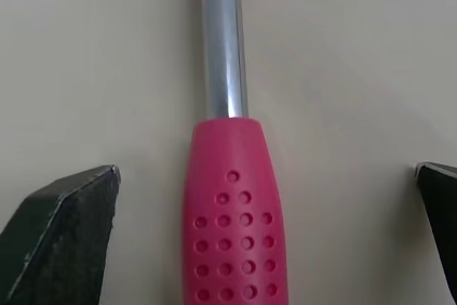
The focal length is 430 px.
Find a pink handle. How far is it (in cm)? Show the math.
Position in the image: (234, 252)
Edges: (183, 273), (286, 267)
Size in the image = sqrt((286 - 183)^2 + (273 - 267)^2) = 103 px
Physical size: about 2.0 cm
Distance from the camera = focal length * physical size / size in the image = 430 * 2.0 / 103 = 8.3 cm
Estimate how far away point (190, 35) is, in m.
0.110
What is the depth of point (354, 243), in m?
0.097
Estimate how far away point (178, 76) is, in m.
0.107
